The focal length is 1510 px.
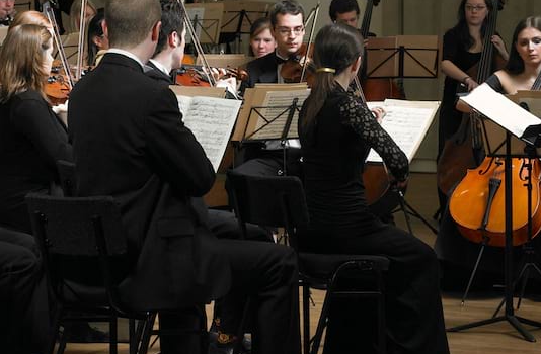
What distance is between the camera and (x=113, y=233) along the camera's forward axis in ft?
12.2

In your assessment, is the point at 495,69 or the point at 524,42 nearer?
the point at 524,42

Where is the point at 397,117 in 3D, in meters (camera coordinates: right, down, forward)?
(0.42, -0.20, 4.99)

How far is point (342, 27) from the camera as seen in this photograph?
4630 millimetres

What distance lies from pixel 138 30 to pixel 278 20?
2912 mm

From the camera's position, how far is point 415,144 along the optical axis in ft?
16.0

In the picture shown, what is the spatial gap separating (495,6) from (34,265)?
11.3 feet

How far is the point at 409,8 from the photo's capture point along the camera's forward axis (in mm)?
10859

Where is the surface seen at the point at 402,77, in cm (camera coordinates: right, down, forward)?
(68, -52, 779)

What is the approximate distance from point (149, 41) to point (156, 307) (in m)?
0.69

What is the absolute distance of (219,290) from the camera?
151 inches

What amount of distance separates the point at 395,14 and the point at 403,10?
0.07 metres

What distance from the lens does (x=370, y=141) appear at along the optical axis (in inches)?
174

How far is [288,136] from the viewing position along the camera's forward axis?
17.3 feet

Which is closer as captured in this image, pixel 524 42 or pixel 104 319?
pixel 104 319

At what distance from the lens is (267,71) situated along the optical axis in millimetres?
6928

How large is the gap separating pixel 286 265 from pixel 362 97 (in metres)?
0.97

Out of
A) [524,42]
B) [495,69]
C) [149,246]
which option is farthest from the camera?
[495,69]

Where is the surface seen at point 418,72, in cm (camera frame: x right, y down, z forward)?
(84, -60, 857)

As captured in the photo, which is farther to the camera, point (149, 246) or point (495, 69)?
point (495, 69)

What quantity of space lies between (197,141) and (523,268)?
232 centimetres

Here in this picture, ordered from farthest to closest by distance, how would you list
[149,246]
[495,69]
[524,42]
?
[495,69], [524,42], [149,246]

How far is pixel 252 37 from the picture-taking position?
293 inches
